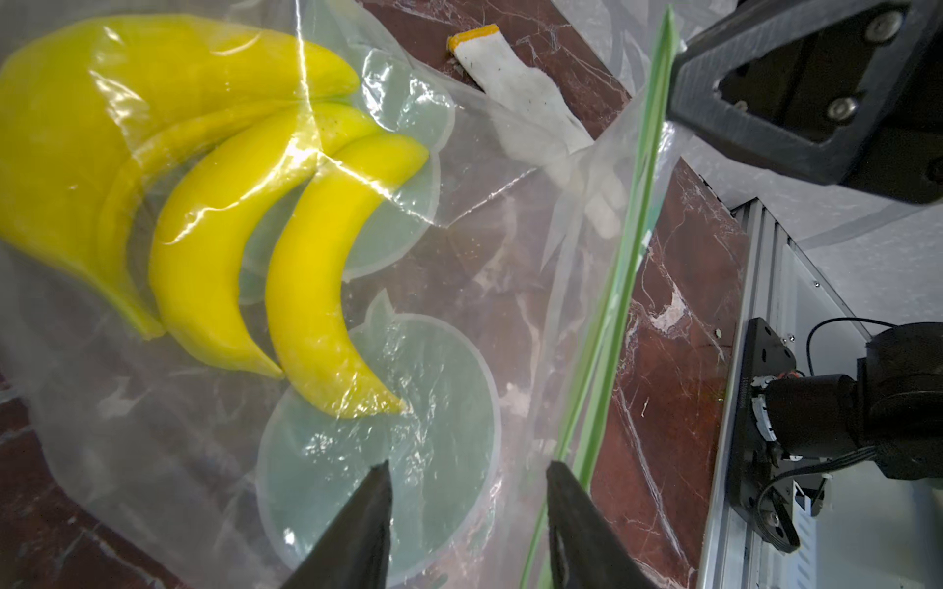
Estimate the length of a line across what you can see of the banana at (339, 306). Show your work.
Actual size ≈ 12.7 cm
Opposite edges: (330, 414), (354, 142)
Size in the image = √((354 - 330)² + (414 - 142)²) = 273 px
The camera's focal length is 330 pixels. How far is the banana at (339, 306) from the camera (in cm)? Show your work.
Depth = focal length · actual size / size in the image = 330 · 12.7 / 273 = 15.4 cm
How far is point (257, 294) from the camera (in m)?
0.164
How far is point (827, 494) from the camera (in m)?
0.331
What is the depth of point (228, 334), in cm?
13.6
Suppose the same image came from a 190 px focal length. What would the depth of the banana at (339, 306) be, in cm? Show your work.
Depth = focal length · actual size / size in the image = 190 · 12.7 / 273 = 8.8 cm
